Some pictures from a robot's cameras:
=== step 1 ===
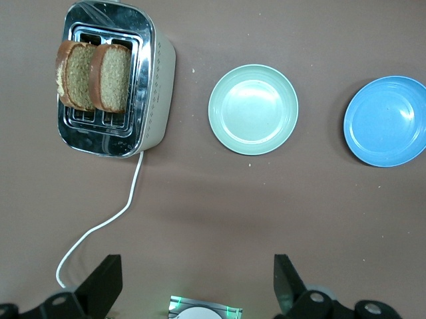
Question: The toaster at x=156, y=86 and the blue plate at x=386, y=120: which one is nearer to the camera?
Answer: toaster

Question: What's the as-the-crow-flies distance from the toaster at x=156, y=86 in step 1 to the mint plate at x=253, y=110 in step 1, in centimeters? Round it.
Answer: 23

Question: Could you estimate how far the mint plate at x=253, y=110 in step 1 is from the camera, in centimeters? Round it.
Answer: 58

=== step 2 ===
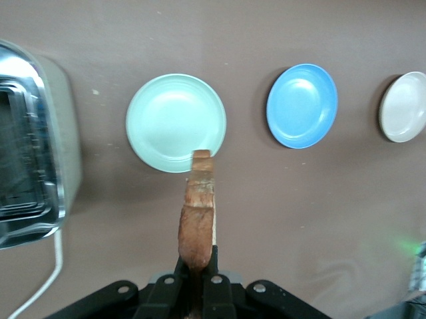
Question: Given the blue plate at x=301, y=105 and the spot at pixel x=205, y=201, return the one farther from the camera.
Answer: blue plate at x=301, y=105

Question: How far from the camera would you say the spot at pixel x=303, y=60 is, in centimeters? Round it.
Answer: 60

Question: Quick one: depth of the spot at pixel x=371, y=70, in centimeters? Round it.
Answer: 68

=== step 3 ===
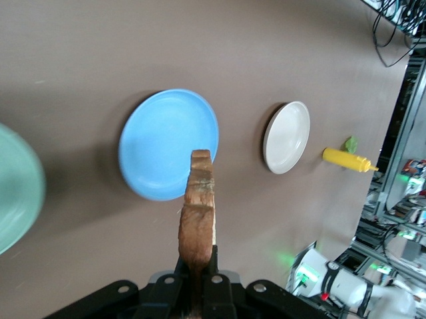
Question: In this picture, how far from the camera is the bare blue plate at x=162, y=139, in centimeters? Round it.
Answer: 45

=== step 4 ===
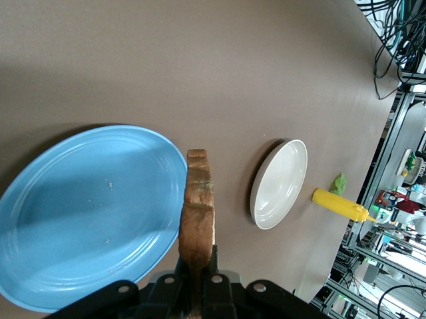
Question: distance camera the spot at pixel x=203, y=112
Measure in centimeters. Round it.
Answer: 34

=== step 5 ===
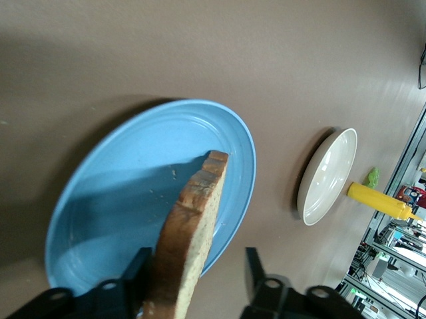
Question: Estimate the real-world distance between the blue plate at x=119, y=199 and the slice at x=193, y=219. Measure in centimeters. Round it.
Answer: 8

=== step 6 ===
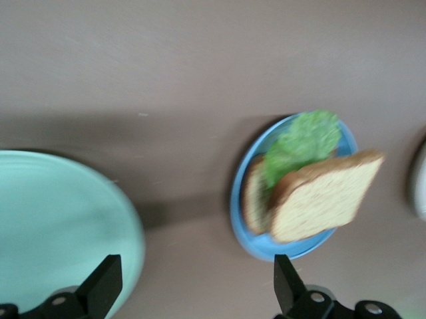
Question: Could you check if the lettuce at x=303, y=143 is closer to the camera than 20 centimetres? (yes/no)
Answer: no

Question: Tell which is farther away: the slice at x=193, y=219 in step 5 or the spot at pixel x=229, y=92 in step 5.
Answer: spot at pixel x=229, y=92 in step 5

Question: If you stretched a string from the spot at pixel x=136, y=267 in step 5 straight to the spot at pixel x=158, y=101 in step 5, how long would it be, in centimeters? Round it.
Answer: 12

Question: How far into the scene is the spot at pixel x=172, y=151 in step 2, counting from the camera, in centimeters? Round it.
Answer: 54

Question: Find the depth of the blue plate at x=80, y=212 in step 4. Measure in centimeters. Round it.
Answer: 25

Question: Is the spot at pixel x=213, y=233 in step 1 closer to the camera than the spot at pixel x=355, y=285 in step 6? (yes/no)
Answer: no

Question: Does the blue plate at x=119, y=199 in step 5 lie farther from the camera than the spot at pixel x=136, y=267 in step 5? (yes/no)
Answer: yes

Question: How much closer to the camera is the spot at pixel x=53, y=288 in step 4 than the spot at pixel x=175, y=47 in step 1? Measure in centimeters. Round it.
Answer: 33

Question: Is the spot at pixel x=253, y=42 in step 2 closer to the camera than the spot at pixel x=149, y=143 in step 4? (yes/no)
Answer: no

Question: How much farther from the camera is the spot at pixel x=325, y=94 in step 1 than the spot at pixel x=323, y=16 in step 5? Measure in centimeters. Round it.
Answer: 26

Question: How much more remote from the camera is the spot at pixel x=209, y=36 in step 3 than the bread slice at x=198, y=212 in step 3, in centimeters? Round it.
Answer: 34

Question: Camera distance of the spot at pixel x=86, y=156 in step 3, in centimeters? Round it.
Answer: 38

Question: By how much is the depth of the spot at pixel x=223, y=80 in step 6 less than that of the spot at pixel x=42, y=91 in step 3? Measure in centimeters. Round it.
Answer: 5

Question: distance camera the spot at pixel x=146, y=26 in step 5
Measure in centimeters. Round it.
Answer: 17

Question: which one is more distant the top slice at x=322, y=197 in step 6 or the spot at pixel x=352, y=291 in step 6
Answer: spot at pixel x=352, y=291 in step 6

